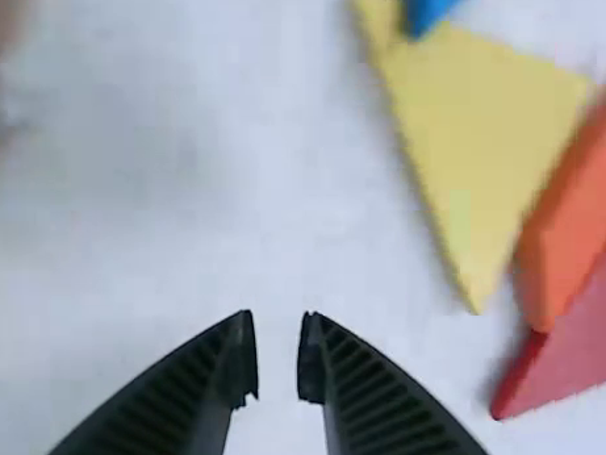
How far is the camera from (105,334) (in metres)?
0.17

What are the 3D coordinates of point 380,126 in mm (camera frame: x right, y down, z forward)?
(21, -28, 164)

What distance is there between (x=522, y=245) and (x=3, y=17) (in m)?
0.15

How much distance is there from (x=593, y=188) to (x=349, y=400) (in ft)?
0.33

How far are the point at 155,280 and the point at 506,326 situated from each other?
10.5 centimetres

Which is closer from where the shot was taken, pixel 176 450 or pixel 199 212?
pixel 176 450

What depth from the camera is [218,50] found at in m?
0.16

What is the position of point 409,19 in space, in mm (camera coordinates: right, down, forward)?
(27, -53, 153)

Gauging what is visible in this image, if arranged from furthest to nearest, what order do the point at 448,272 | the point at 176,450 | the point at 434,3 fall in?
1. the point at 448,272
2. the point at 434,3
3. the point at 176,450

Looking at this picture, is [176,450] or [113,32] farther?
[113,32]

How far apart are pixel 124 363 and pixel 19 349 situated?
0.03 m

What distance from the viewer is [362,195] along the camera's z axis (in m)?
0.17

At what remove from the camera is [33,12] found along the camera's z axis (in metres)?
0.15

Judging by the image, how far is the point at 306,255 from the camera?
6.69 inches

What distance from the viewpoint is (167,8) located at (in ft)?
0.50

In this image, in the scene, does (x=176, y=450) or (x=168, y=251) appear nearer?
(x=176, y=450)

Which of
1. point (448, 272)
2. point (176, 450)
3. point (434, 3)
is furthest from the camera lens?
point (448, 272)

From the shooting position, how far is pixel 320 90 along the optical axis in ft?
0.53

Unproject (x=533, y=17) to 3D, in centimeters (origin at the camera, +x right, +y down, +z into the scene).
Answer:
(6.1, -5.6, 16.1)

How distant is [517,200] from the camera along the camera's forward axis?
164mm

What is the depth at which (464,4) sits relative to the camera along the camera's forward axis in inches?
6.28

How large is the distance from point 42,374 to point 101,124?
75 millimetres

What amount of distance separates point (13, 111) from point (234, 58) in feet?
0.19
